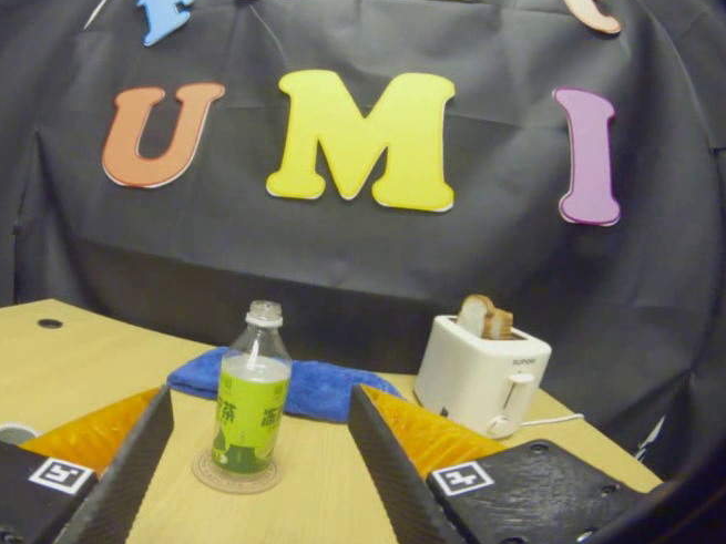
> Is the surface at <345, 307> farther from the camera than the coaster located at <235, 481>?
Yes
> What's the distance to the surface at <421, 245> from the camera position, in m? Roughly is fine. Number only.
0.65
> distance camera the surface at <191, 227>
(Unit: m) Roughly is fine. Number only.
0.69
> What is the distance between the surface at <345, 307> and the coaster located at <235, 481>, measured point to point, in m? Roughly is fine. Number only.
0.43
